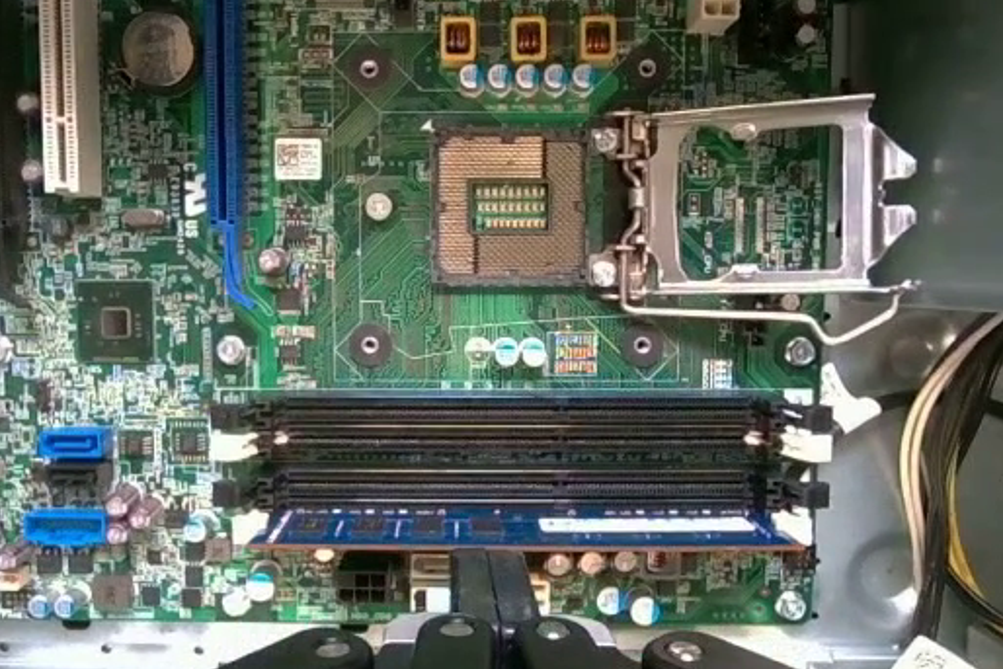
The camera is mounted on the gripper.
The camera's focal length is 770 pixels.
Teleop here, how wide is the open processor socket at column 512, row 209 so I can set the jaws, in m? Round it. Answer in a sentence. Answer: The real-world width of the open processor socket at column 512, row 209 is close to 0.04 meters.
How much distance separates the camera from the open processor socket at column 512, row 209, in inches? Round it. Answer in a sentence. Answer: Seen from the camera, the open processor socket at column 512, row 209 lies at a depth of 8 inches.
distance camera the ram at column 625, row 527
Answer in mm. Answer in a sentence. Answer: The ram at column 625, row 527 is at a depth of 194 millimeters.
